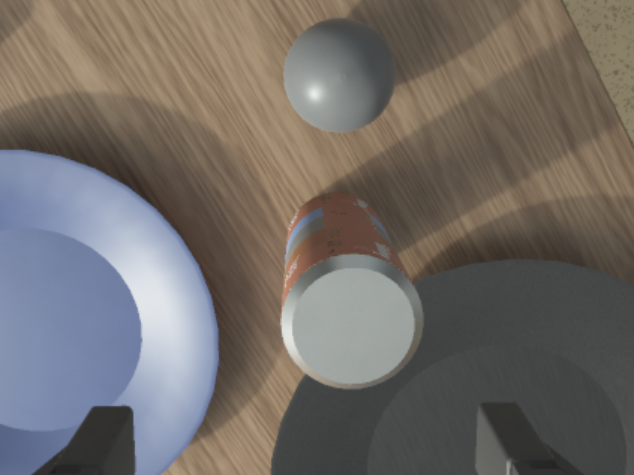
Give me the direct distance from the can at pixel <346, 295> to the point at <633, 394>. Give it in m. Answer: About 0.240m.
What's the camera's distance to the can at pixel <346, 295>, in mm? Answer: Maybe 250mm.
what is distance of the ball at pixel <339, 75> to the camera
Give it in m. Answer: 0.307m or so.
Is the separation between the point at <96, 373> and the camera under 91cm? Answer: yes
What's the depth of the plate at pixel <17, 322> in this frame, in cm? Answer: The camera is 38.6cm from the plate at pixel <17, 322>.
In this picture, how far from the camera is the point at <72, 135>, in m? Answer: Its depth is about 0.366m.
